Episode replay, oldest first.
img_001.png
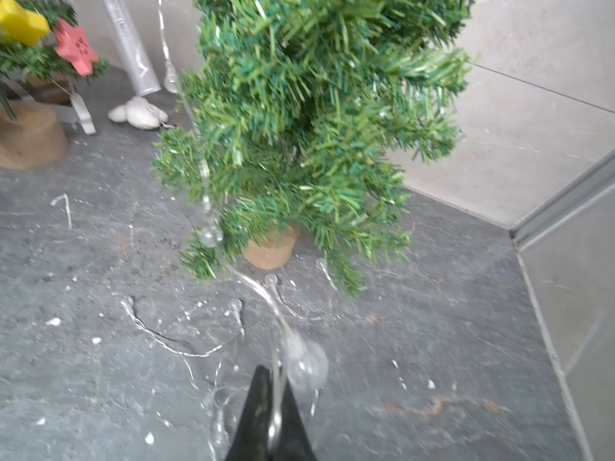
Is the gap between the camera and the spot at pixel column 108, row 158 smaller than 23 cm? No.
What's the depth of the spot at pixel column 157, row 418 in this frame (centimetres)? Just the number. 23.4
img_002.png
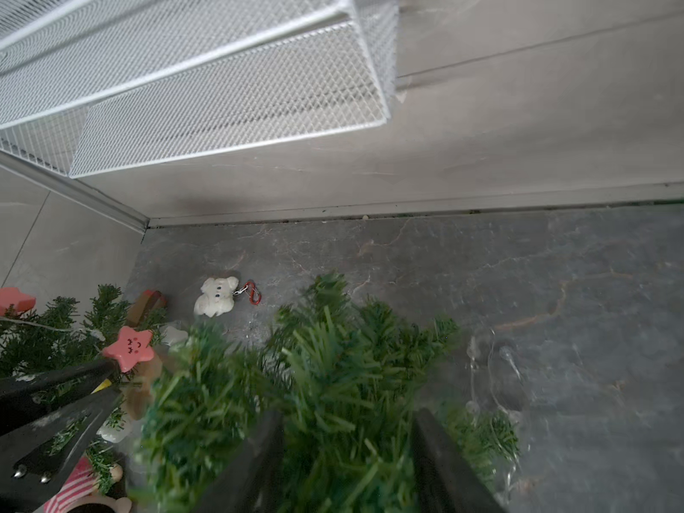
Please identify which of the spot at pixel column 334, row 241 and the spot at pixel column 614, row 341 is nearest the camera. spot at pixel column 614, row 341
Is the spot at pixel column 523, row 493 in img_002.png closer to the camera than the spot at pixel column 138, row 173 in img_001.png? Yes.
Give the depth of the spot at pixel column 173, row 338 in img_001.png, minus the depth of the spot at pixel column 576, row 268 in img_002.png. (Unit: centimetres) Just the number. -9.9
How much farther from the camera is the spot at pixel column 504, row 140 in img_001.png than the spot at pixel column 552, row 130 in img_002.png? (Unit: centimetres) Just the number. 21.3
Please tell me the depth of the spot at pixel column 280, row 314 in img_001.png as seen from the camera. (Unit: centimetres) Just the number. 32.4
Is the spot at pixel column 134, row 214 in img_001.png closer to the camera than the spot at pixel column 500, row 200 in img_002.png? Yes.
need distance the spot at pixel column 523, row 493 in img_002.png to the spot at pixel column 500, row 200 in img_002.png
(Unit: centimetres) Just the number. 35.9
